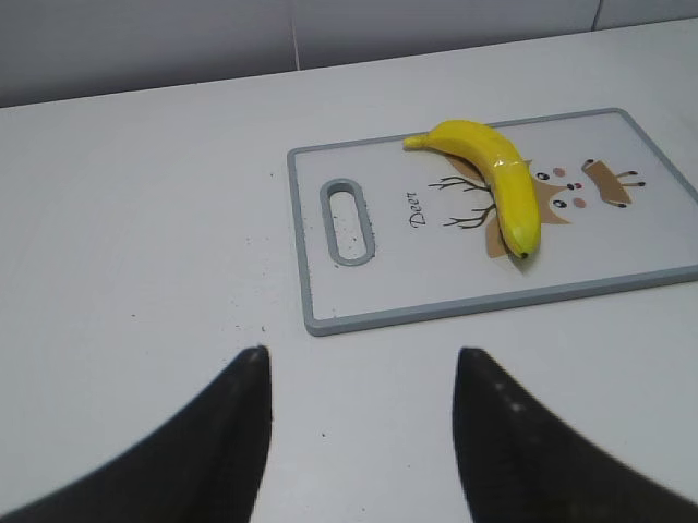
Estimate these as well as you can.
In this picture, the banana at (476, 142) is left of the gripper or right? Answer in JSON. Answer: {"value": "right"}
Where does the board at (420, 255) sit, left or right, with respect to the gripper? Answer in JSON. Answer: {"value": "right"}
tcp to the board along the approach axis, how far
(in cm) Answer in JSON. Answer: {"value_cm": 32.6}
